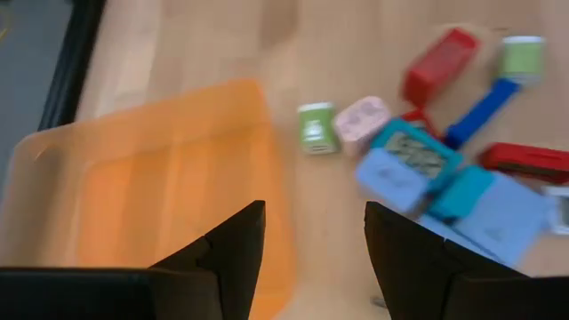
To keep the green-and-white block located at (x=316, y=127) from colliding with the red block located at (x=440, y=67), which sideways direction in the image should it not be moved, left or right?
right
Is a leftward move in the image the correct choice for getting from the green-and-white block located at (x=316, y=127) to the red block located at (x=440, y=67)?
no
